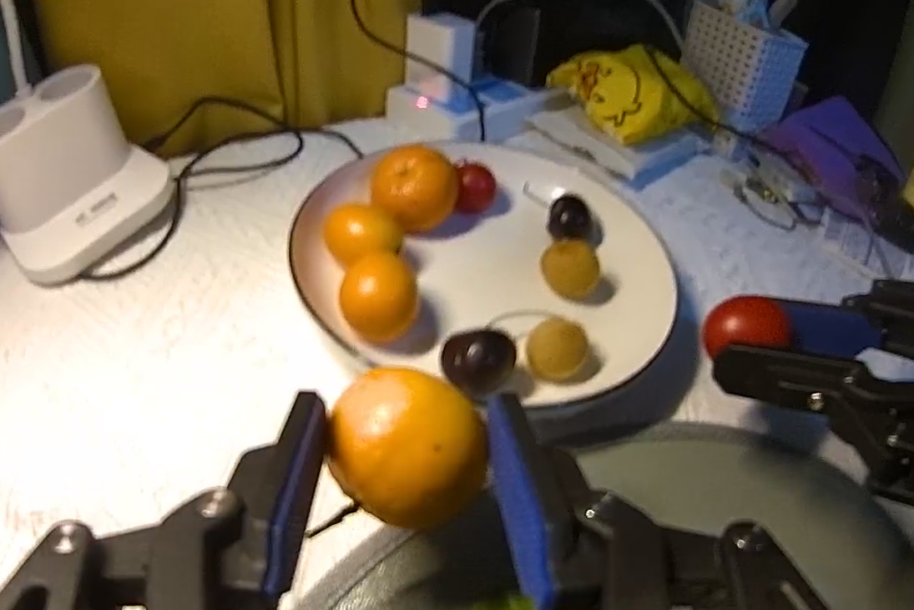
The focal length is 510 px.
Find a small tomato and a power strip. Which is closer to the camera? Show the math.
Small tomato: at (475, 186), depth ≈ 26.8 cm
Power strip: at (458, 101), depth ≈ 34.2 cm
Depths: 26.8 < 34.2
Closer to the camera: small tomato
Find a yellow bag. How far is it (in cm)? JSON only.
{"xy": [642, 93], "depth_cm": 31.4}
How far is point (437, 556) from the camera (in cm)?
14.8
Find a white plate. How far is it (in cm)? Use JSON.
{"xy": [642, 260], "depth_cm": 23.6}
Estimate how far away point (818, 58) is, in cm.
64.2
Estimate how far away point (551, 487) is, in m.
0.084
